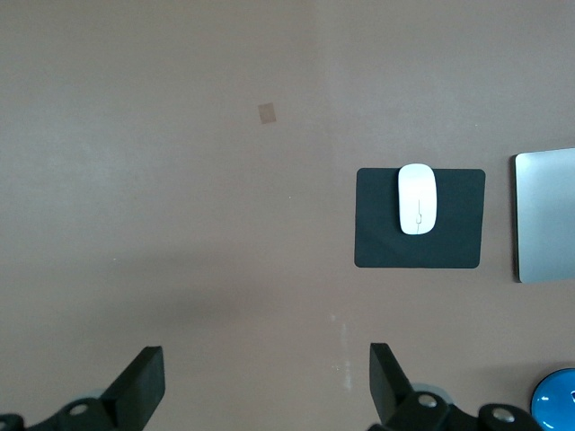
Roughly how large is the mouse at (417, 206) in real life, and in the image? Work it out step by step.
Real size ≈ 11.0 cm
Edge pixels: (417, 163), (417, 233)
Apparent size = 233 − 163 = 70 px
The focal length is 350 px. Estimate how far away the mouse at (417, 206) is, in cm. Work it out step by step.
Depth = focal length × real size ÷ apparent size = 350 × 11.0 ÷ 70 = 55.0 cm
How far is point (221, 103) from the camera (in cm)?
54.8
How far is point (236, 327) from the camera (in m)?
0.587
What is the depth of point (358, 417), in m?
0.602
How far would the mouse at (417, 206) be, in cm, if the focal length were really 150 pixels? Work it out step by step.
Depth = focal length × real size ÷ apparent size = 150 × 11.0 ÷ 70 = 23.6 cm
